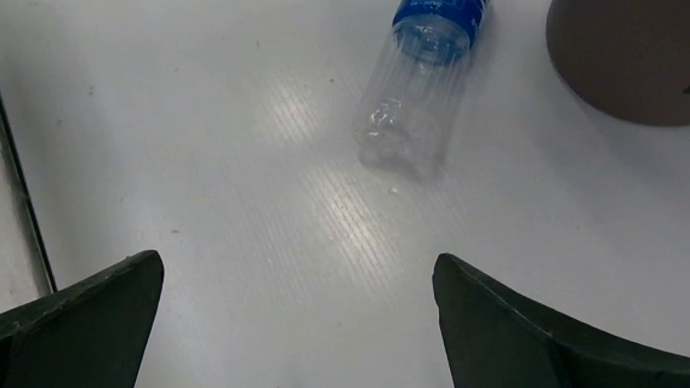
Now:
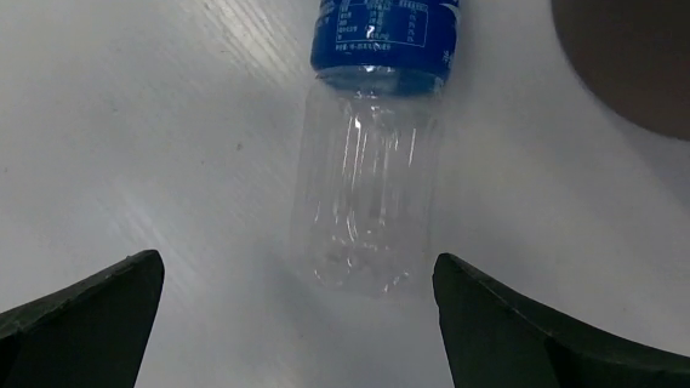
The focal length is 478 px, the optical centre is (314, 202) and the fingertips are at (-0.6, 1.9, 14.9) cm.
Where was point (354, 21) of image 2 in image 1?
out of view
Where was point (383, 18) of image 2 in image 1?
out of view
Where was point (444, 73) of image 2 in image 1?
[472, 36]
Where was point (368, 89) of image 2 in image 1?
[425, 25]
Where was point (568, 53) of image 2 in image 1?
[556, 66]
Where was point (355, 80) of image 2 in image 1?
[419, 22]
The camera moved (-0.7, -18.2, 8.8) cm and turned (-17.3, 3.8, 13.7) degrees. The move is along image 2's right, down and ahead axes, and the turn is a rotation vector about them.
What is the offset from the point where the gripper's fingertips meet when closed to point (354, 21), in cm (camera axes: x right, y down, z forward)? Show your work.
Same point in image 1: out of view, so can't triangulate
Depth by eye ~ 19.1 cm
Right of the camera = (x - centre x) * depth / focal length = (354 - 314) * 19.1 / 478 = 1.6 cm
Down from the camera = (y - centre y) * depth / focal length = (21 - 202) * 19.1 / 478 = -7.2 cm
From the fingertips = (right, down, depth) - fingertips = (1.6, -7.2, 19.1) - (-0.6, 1.9, 14.9) = (2.2, -9.1, 4.2) cm
Between the fingers? no
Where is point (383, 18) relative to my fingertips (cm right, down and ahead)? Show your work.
Same point in image 1: out of view, so can't triangulate
Depth by eye ~ 18.7 cm
Right of the camera = (x - centre x) * depth / focal length = (383 - 314) * 18.7 / 478 = 2.7 cm
Down from the camera = (y - centre y) * depth / focal length = (18 - 202) * 18.7 / 478 = -7.2 cm
From the fingertips = (right, down, depth) - fingertips = (2.7, -7.2, 18.7) - (-0.6, 1.9, 14.9) = (3.3, -9.1, 3.8) cm
Between the fingers? no
